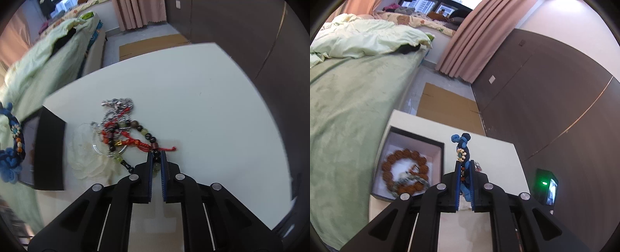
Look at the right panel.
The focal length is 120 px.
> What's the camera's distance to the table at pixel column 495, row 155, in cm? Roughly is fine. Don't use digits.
Thirty-seven centimetres.
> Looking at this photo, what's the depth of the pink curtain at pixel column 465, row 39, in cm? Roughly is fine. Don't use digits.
One hundred fourteen centimetres.
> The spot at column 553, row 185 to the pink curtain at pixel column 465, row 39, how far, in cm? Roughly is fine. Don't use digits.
One hundred sixty centimetres.
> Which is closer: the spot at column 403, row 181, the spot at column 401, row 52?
The spot at column 403, row 181.
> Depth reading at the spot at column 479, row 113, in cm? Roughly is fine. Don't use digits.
One hundred forty centimetres.
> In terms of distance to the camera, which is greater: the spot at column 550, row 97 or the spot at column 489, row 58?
The spot at column 489, row 58.
